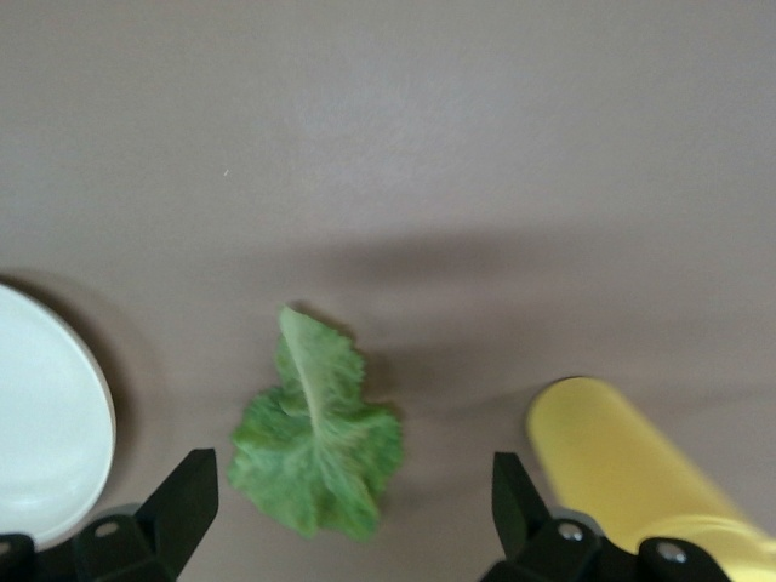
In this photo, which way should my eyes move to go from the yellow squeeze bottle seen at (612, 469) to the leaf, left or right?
left
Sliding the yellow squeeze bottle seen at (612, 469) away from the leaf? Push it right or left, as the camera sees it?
right
